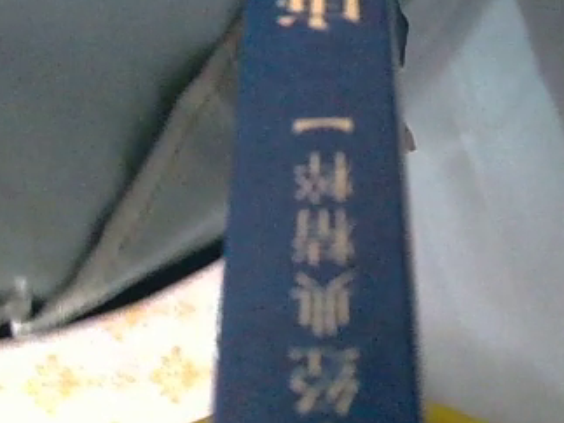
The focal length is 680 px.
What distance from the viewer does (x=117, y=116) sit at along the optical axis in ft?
0.70

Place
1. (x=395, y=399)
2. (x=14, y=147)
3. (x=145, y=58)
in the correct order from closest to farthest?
1. (x=395, y=399)
2. (x=14, y=147)
3. (x=145, y=58)

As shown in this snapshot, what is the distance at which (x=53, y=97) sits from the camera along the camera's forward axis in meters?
0.19

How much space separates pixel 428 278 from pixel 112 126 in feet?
0.40

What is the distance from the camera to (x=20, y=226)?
18.2 centimetres

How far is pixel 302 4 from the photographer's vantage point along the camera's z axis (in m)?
0.06

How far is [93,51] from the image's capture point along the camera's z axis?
0.663ft

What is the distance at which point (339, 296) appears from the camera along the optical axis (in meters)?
0.05

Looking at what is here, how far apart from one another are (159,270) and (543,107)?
0.13m

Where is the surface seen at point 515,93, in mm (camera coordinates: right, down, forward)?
(71, -36, 199)

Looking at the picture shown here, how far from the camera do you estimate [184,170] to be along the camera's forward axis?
0.23 metres

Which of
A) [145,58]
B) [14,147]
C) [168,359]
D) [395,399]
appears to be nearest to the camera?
[395,399]

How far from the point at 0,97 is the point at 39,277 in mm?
48

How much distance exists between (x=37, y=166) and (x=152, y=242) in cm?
4.4

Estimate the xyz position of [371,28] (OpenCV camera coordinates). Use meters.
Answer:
(0.008, -0.017, 0.062)

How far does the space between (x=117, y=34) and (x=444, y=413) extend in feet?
0.54

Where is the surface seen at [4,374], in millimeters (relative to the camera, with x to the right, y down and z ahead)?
(-266, 156, 691)

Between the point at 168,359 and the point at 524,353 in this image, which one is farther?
the point at 168,359

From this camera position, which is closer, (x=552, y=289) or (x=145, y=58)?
(x=552, y=289)

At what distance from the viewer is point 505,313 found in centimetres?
20.7

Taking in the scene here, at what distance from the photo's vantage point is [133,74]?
0.714ft

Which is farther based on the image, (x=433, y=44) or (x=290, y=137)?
(x=433, y=44)
